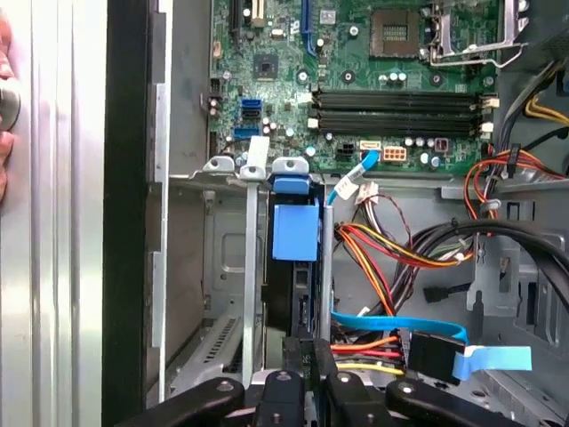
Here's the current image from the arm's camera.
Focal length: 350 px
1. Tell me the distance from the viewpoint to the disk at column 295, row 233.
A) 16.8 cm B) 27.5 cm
A) 16.8 cm
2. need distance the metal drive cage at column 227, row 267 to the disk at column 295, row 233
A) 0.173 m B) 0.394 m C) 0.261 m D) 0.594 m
A) 0.173 m
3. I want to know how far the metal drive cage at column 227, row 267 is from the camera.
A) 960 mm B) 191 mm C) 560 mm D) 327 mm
D) 327 mm
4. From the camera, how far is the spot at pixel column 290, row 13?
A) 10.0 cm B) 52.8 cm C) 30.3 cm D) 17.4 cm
C) 30.3 cm
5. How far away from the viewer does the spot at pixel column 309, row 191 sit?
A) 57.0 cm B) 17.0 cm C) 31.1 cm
B) 17.0 cm
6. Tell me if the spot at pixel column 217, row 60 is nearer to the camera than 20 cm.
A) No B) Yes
A) No
